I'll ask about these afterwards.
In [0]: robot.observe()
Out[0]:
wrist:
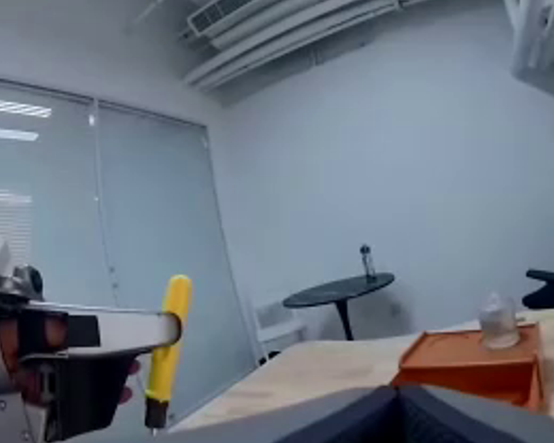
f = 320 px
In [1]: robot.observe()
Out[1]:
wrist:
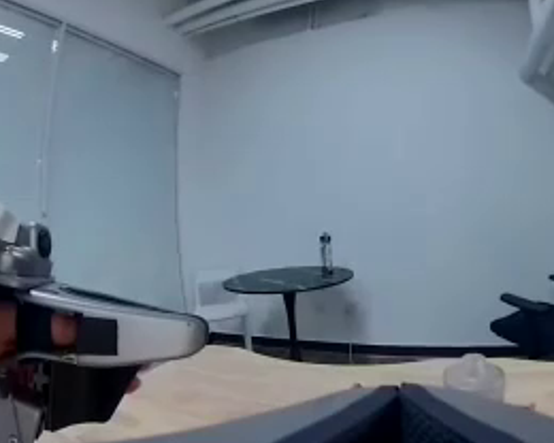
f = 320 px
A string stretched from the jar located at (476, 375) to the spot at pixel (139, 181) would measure 2.58 m.
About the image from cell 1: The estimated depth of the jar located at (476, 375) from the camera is 0.26 m.
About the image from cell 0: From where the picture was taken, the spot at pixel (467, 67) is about 1.95 m away.
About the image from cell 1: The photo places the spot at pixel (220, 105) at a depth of 2.74 m.
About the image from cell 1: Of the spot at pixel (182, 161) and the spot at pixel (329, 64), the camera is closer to the spot at pixel (329, 64).
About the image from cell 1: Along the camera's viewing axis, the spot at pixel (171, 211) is 2.73 m out.
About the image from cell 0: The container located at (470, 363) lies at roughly 0.42 m from the camera.
